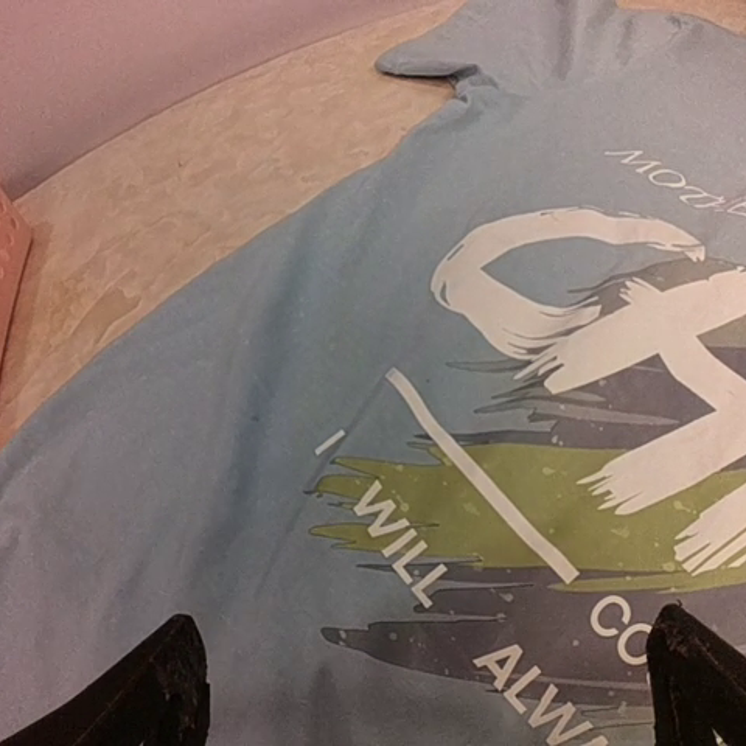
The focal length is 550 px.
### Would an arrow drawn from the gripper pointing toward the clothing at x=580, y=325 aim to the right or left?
right

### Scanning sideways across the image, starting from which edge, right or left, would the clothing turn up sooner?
right

